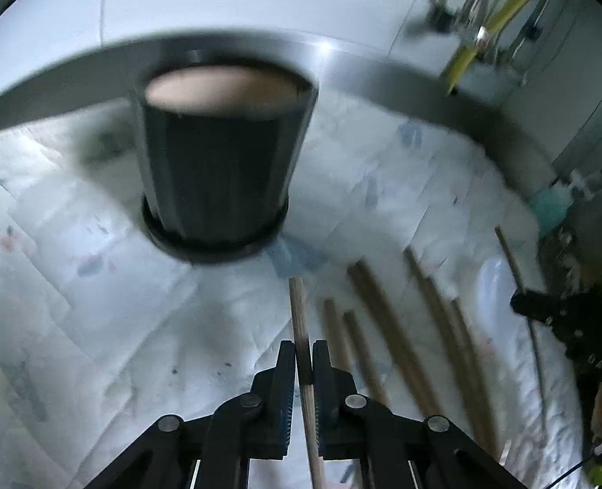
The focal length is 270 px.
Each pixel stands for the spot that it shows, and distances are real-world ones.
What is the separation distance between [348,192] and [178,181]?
0.549 feet

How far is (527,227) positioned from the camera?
302 mm

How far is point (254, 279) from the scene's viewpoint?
6.94 inches

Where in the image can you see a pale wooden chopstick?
(298, 306)

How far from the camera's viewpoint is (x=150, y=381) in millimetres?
121

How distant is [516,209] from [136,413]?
504mm

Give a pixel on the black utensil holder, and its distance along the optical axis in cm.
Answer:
(217,166), 11.7 cm

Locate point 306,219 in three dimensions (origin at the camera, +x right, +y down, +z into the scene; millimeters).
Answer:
(4, -21, 219)

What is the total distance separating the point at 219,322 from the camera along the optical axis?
0.503 feet

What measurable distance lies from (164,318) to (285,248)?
98 millimetres

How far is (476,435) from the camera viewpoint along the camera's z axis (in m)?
0.135

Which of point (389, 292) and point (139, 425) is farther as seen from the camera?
point (389, 292)

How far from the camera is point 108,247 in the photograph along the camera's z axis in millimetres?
160

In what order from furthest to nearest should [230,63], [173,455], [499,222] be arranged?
[499,222] → [230,63] → [173,455]

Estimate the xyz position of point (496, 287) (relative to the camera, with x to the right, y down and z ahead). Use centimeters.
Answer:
(21.5, 4.1, 23.6)

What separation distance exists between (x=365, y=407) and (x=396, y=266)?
0.159 m

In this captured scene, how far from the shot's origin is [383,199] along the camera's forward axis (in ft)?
0.855

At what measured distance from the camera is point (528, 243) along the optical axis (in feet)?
0.975

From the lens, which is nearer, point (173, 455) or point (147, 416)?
point (173, 455)
